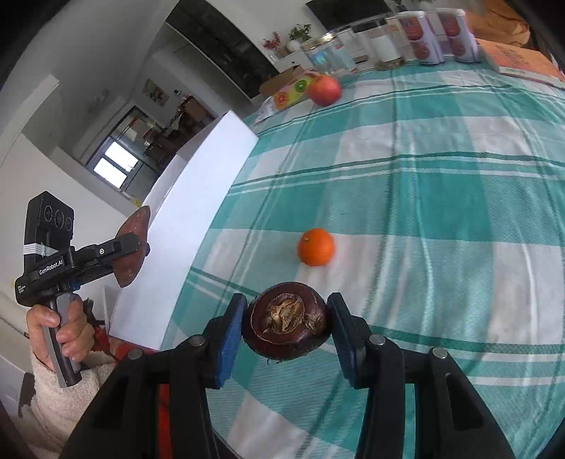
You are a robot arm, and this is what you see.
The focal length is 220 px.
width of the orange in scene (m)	0.032
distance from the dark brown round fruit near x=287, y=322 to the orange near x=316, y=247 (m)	0.096
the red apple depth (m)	0.326
